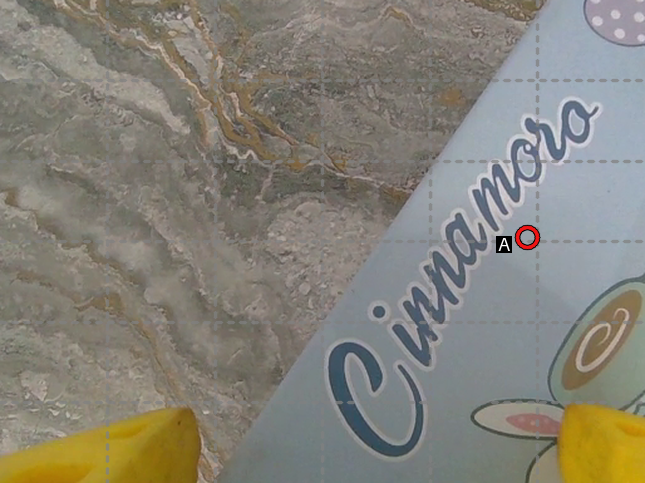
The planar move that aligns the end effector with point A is 3 centimetres to the right and 3 centimetres up.
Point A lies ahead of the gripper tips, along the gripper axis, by 2 centimetres.
